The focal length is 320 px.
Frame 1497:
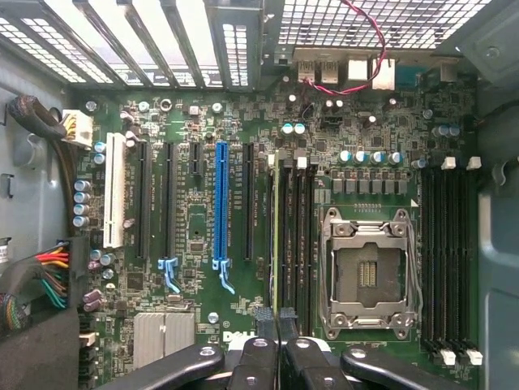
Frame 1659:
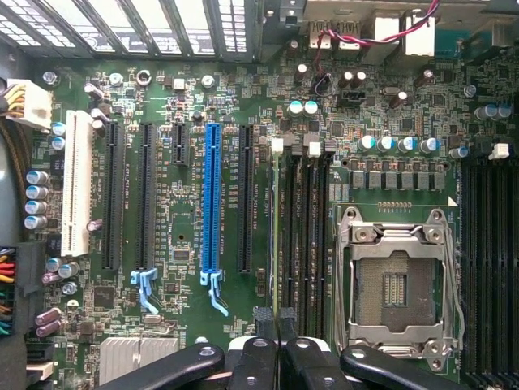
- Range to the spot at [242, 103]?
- 21 cm
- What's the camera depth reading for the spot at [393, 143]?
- 21 cm
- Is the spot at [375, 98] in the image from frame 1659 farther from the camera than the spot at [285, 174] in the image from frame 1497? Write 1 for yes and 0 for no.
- 0
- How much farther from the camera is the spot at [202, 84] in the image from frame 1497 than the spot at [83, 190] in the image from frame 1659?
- 5 cm
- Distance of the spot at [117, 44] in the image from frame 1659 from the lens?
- 19 cm
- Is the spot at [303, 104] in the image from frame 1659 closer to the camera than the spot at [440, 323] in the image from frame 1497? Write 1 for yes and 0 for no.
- 1
